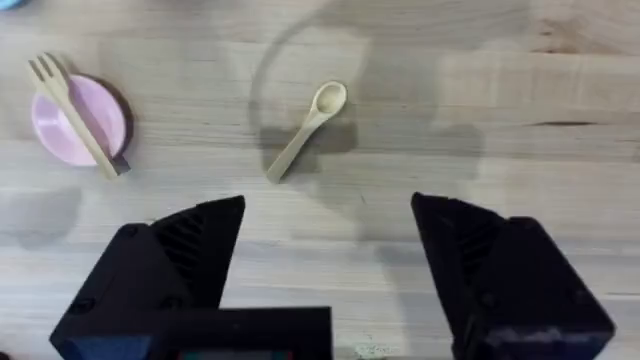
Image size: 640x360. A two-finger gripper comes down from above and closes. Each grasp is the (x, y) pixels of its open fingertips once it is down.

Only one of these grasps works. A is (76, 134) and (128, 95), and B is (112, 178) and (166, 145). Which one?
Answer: A

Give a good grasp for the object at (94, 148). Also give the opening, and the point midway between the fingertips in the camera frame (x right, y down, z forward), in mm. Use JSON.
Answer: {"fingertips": [[70, 127], [128, 90]], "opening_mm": 65, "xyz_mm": [-196, -57, 317]}

